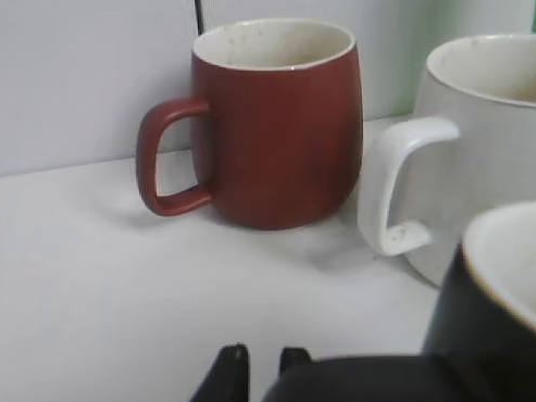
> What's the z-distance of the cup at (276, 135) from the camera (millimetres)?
235
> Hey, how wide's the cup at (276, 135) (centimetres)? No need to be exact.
10
